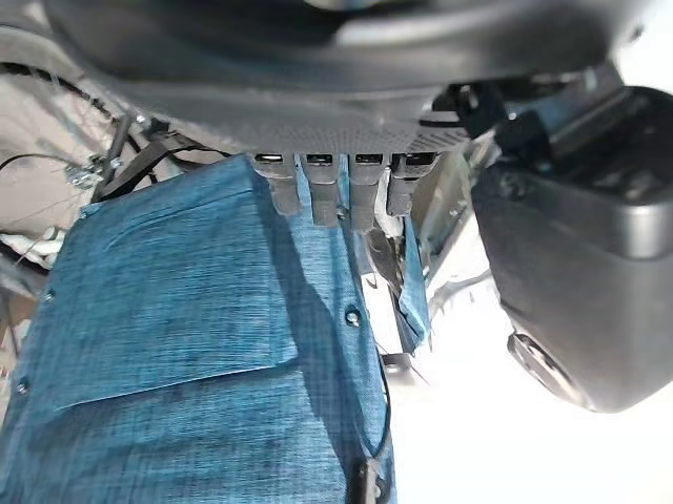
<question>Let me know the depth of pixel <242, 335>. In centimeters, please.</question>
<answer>32.0 cm</answer>
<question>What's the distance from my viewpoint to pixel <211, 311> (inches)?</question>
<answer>13.5 in</answer>
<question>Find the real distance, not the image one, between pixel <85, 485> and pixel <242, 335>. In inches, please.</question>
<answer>7.4 in</answer>
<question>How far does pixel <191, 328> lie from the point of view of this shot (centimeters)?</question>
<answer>33.9 cm</answer>
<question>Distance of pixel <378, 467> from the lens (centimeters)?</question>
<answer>25.4 cm</answer>
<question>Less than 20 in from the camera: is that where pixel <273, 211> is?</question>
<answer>yes</answer>
